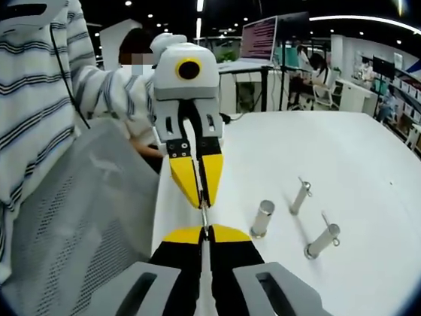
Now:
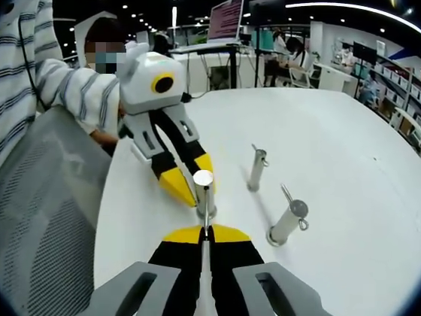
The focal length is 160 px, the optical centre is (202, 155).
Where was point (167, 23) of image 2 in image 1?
[191, 34]
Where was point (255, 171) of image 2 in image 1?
[299, 199]
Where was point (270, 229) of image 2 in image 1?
[307, 246]
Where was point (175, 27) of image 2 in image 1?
[199, 38]
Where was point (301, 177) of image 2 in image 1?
[330, 202]
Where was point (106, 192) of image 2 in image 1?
[159, 211]
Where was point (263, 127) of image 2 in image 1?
[299, 154]
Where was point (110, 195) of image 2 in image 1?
[164, 214]
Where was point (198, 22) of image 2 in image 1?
[222, 34]
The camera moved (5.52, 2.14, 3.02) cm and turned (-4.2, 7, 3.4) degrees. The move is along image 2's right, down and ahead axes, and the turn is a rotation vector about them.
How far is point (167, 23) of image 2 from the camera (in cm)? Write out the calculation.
Match in image 1: (191, 34)
Lens distortion: too large to triangulate
Depth by eye: about 387.6 cm
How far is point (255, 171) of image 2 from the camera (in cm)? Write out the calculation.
Match in image 1: (299, 199)
Lens distortion: too large to triangulate
Depth by eye: about 18.7 cm
